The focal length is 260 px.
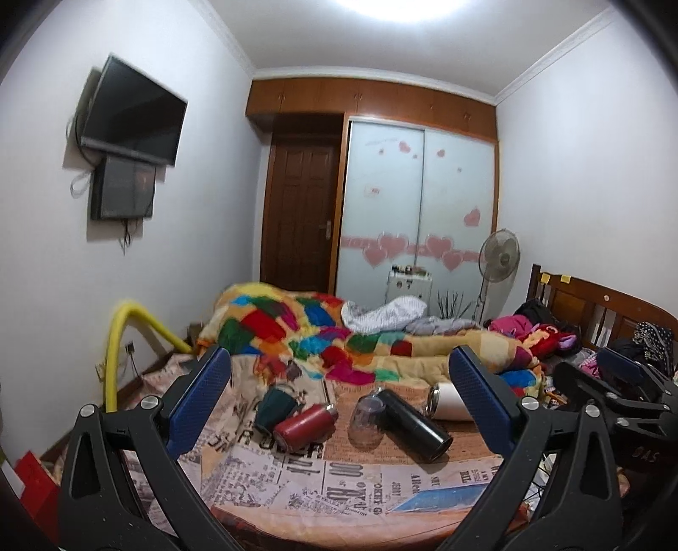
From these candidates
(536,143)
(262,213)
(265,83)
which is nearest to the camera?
(536,143)

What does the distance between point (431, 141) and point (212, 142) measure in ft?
6.295

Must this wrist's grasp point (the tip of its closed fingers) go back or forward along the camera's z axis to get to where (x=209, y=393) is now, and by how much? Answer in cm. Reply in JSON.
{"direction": "back", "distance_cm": 4.1}

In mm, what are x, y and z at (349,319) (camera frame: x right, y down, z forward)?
(47, 223, 1229)

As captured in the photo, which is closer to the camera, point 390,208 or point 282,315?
point 282,315

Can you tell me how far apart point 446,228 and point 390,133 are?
3.355ft

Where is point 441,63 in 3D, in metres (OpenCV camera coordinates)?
(0.885, -1.815, 1.582)

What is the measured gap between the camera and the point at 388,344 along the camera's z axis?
97.0cm

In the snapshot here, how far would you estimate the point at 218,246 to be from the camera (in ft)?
6.883

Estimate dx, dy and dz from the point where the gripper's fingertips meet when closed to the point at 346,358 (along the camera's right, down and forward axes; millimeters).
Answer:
(24, 263, 743)

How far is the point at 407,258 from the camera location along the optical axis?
2309mm

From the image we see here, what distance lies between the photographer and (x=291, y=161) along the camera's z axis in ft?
9.254

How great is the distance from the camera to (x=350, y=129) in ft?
7.092

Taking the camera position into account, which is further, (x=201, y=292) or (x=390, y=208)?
(x=390, y=208)

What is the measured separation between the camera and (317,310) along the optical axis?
1225 mm

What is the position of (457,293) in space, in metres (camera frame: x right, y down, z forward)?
(1.114, 0.192, 2.290)

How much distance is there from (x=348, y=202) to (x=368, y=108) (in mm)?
947

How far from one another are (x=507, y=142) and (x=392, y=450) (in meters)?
2.615

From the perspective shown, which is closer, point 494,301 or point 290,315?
point 290,315

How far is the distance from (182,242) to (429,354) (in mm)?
1626

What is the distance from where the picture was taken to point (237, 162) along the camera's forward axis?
2216 mm

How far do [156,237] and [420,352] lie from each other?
4.952 ft

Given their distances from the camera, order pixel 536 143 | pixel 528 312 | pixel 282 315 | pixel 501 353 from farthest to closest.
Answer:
pixel 536 143
pixel 528 312
pixel 282 315
pixel 501 353

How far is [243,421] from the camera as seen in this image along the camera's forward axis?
451 millimetres

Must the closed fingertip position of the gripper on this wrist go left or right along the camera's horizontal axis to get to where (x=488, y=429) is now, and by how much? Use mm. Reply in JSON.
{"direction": "right", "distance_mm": 55}

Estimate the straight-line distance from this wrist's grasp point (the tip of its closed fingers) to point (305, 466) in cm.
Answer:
37.8

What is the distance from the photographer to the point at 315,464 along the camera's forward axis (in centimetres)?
36.2
